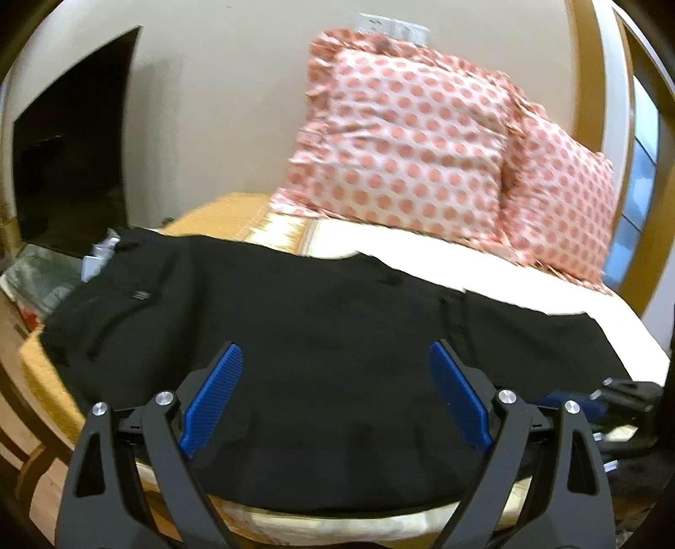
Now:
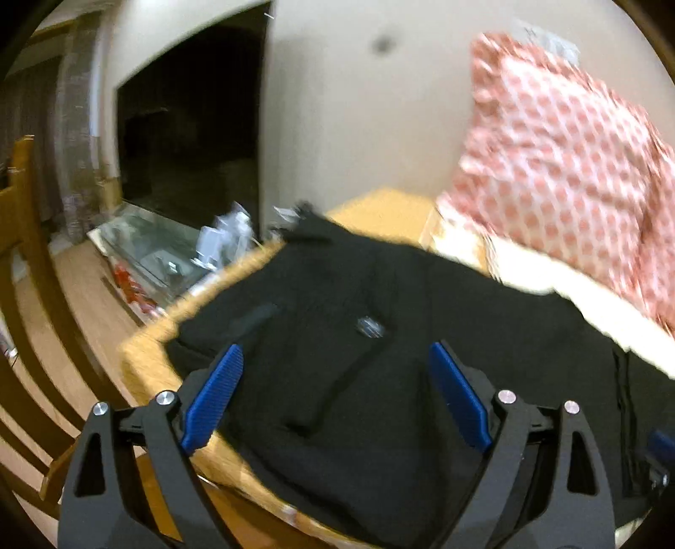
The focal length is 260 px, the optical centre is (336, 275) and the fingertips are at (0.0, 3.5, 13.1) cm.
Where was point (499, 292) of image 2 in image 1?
[283, 262]
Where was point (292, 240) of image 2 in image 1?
[117, 251]
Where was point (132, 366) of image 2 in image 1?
[31, 372]
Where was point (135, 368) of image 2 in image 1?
[33, 373]
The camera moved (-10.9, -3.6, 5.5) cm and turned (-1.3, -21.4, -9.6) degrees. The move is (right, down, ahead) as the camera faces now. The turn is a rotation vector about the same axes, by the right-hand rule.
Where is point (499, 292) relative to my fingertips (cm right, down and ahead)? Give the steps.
Match in image 1: (283, 262)
Lens distortion: too large to triangulate
Depth by eye ~ 22.3 cm
Right of the camera ~ 16.3 cm
Down from the camera ~ 1.7 cm
Offset = (right, down, depth) - fingertips = (16.3, 1.7, 22.3) - (0.0, 3.5, 13.1) = (16.3, -1.8, 9.2) cm
Would the fingertips close on that exact spot? no
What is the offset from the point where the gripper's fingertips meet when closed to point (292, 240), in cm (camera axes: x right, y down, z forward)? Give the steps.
Match in image 1: (117, 251)
Lens distortion: too large to triangulate
Depth by eye ~ 23.2 cm
Right of the camera = (x - centre x) * depth / focal length = (292 - 336) * 23.2 / 260 = -3.9 cm
Down from the camera = (y - centre y) * depth / focal length = (240 - 275) * 23.2 / 260 = -3.1 cm
Offset = (right, down, depth) - fingertips = (-3.9, -3.1, 23.2) - (0.0, 3.5, 13.1) = (-3.9, -6.6, 10.1) cm
Would the fingertips close on that exact spot? no
